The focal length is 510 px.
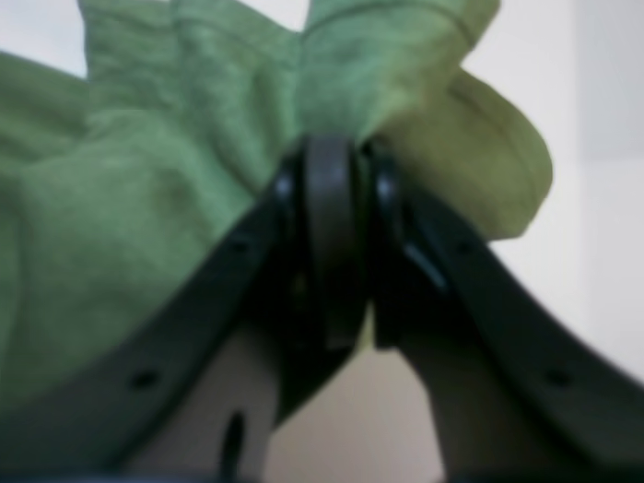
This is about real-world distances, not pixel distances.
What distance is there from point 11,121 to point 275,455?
0.643 feet

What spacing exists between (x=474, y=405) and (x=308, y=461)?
18.7 cm

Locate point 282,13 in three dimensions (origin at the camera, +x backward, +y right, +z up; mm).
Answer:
(-301, -24, 139)

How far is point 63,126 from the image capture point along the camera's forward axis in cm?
24.3

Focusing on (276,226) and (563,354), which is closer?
(563,354)

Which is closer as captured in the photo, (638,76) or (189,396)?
(189,396)

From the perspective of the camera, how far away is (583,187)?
0.994ft

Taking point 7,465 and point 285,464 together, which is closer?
point 7,465

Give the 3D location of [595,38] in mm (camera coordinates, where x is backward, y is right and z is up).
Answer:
(-341, 197, 146)

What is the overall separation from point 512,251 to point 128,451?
0.266 metres

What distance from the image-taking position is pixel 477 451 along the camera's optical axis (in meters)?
0.073

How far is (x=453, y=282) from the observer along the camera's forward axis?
7.5 centimetres

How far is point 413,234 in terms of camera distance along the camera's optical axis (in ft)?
0.296

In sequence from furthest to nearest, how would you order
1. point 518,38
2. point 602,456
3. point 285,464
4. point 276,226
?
point 518,38, point 285,464, point 276,226, point 602,456

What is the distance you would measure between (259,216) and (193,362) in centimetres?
3.7

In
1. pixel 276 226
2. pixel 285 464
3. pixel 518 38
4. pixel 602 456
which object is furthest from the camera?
pixel 518 38

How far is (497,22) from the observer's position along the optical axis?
32.8cm

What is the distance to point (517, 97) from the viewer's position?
31.3 centimetres

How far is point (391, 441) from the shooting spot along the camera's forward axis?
0.811ft

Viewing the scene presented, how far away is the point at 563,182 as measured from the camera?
0.302 metres

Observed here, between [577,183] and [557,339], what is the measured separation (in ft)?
0.909

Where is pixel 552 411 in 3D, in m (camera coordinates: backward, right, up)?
(-0.052, 0.024, -0.018)

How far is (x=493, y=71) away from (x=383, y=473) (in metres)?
0.245
